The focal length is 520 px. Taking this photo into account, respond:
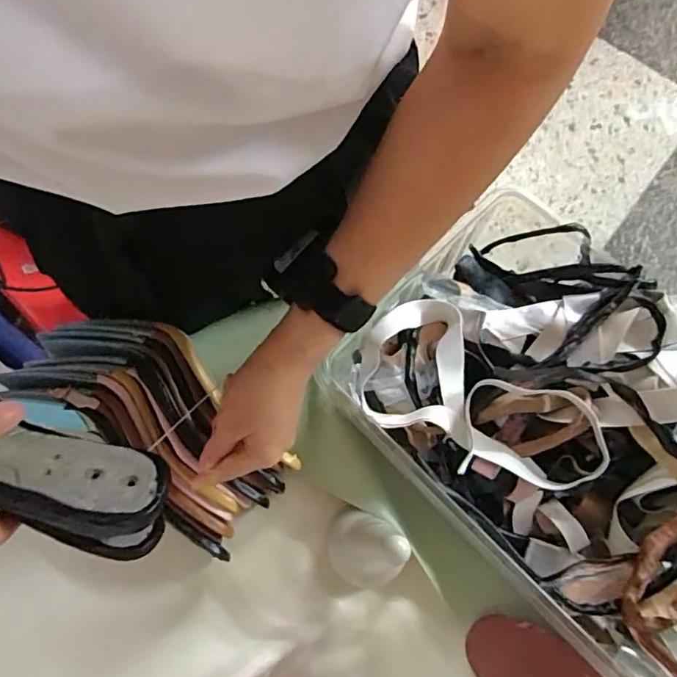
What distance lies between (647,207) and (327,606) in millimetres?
1386

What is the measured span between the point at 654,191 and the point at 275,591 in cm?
146.3

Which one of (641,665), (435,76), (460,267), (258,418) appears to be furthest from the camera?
(460,267)

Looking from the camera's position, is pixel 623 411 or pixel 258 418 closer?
pixel 258 418

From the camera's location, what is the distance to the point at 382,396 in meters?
0.451

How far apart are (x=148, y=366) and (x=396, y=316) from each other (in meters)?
0.216

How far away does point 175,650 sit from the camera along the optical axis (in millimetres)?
422

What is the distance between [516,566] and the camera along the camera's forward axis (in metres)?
0.380

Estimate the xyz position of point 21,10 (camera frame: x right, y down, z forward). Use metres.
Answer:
(-0.092, -0.095, 0.148)

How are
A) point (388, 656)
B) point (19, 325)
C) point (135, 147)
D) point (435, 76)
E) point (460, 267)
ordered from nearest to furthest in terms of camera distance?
point (135, 147) < point (435, 76) < point (388, 656) < point (460, 267) < point (19, 325)

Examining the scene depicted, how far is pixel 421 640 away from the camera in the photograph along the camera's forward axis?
0.449m

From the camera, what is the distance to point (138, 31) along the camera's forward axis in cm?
16.2

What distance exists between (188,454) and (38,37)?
1.073 feet

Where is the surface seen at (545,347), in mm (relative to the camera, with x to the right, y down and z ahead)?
(173, 8, 455)

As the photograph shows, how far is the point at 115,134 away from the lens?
0.619 ft

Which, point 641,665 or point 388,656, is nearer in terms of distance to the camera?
point 641,665

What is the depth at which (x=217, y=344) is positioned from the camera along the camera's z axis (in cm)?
52.5

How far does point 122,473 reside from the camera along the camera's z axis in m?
0.317

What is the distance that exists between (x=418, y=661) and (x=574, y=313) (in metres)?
0.324

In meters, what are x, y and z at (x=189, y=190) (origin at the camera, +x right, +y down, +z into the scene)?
(-0.076, -0.075, 0.261)

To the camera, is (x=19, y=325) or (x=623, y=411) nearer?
(x=623, y=411)

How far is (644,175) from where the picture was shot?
4.766 feet

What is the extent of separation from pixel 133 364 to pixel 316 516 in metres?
0.213
